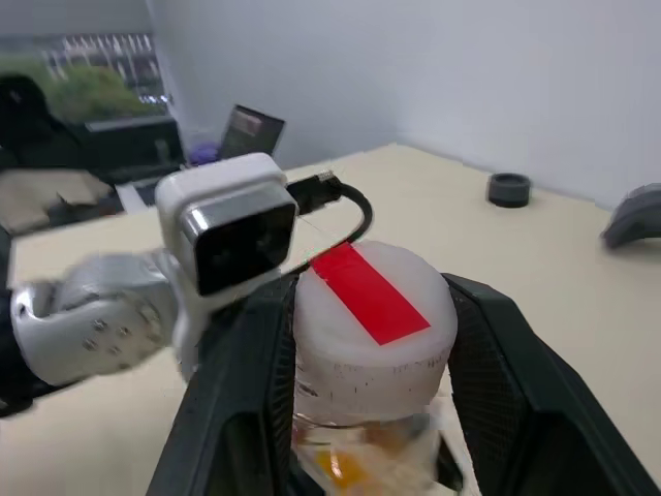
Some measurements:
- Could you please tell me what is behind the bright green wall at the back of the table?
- The wall is actually pale grey-white, not green.
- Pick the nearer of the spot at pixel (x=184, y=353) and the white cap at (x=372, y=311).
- the white cap at (x=372, y=311)
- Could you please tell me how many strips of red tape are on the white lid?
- There is one strip of red tape on the lid.
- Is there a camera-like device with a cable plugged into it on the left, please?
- Yes, there is.
